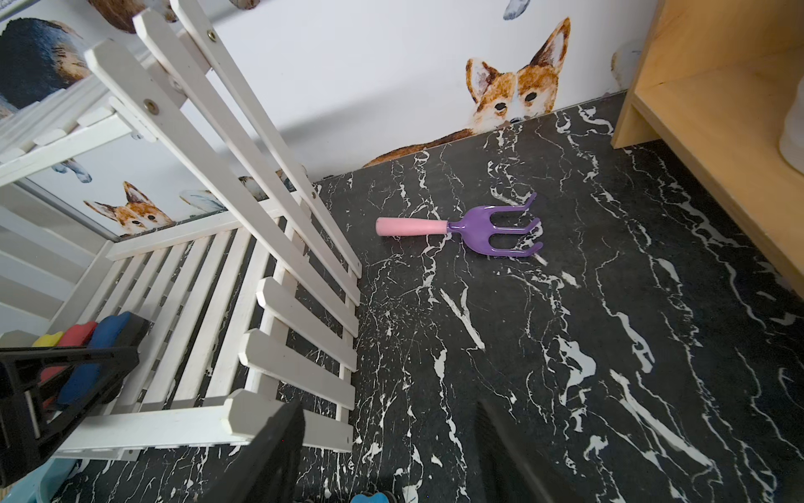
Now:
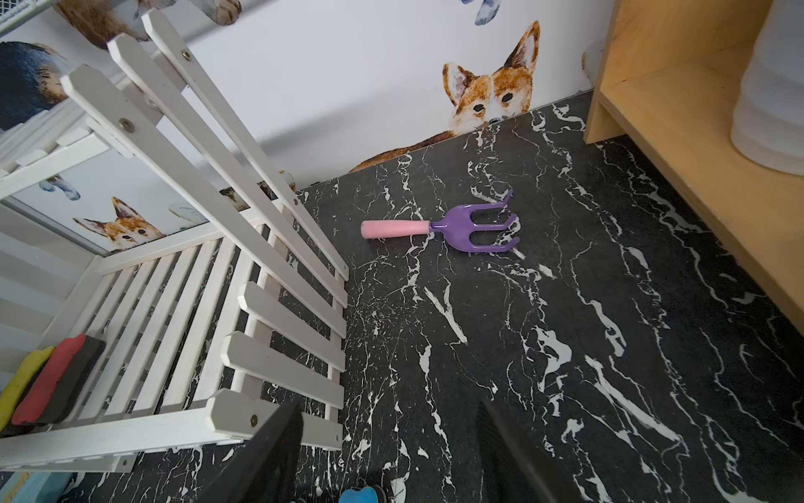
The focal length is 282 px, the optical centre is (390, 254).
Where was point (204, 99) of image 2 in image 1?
[227, 83]
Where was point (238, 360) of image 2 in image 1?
[255, 359]
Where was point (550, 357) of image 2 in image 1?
[573, 369]
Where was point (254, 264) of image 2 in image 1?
[270, 257]
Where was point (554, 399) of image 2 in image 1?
[576, 413]
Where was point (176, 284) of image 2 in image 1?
[189, 274]
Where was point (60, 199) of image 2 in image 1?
[71, 181]
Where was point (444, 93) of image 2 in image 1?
[465, 89]
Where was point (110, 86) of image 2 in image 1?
[135, 64]
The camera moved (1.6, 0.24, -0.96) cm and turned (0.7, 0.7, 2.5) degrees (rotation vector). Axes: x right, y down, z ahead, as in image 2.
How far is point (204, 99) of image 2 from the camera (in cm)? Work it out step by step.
Match in image 1: (227, 83)
Lens distortion: small, but non-square pixels can throw off triangulation
Estimated depth ≈ 20.6 cm
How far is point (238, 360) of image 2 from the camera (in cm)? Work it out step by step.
Match in image 1: (255, 359)
Lens distortion: small
With the camera's turn undone = (255, 359) rotated by (-0.7, -0.7, -2.5) degrees = (255, 370)
Parallax in x = 255 - 238 = 17 px
Pixels from centre = 255 - 390 = -135 px
Depth = (focal length · move right - pixels from centre · move ahead) / parallax = (282 · 1.6 - (-135) · (-0.96)) / 17 = (451.2 - 129.6) / 17 = 321.6 / 17 = 18.9 cm
